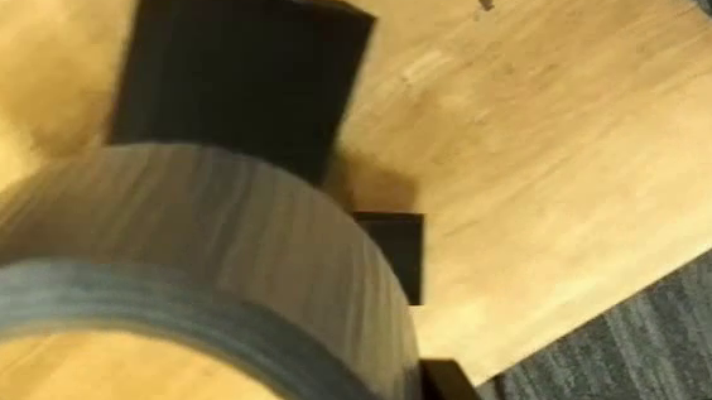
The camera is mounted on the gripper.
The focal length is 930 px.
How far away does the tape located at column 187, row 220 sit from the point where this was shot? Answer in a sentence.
Along the camera's viewing axis, the tape located at column 187, row 220 is 135 mm out.
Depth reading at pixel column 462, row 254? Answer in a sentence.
The camera is separated from pixel column 462, row 254 by 413 mm.
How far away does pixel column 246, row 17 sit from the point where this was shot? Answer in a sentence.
Along the camera's viewing axis, pixel column 246, row 17 is 307 mm out.
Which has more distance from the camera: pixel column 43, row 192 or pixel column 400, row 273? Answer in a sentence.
Out of pixel column 400, row 273 and pixel column 43, row 192, the one further from the camera is pixel column 400, row 273.
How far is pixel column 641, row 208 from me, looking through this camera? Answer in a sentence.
Pixel column 641, row 208 sits 412 mm from the camera.
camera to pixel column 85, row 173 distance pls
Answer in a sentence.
Looking through the camera, pixel column 85, row 173 is about 148 mm away.
